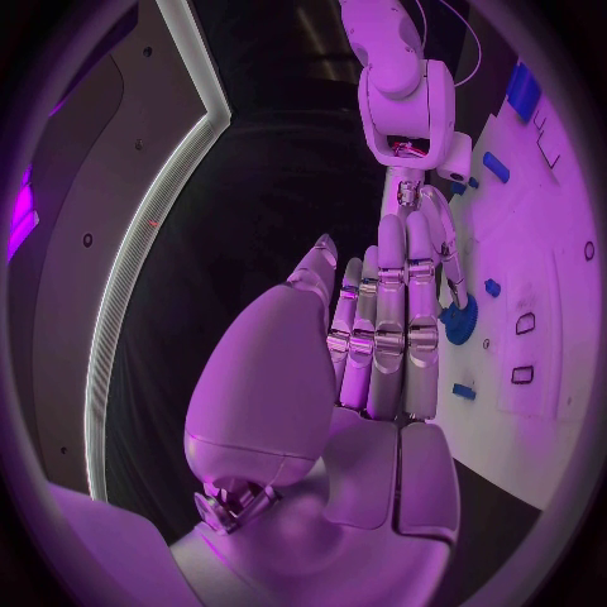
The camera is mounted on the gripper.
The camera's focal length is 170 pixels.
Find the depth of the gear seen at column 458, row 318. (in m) 0.182
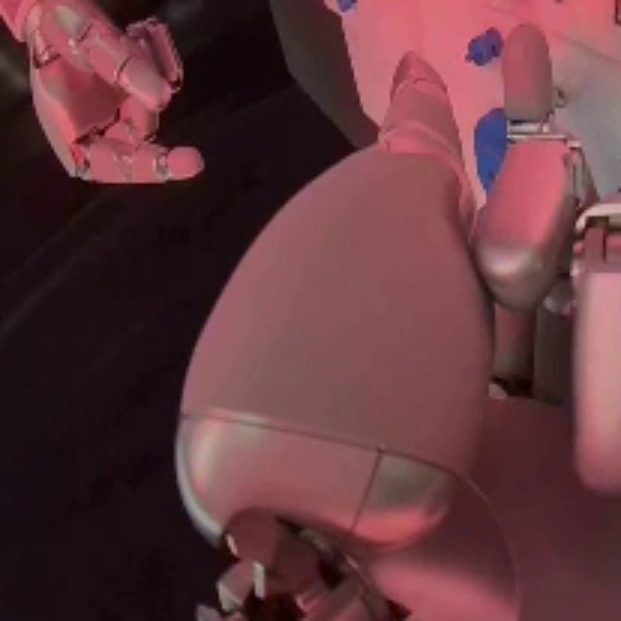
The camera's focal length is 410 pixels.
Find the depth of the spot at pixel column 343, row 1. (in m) 0.289
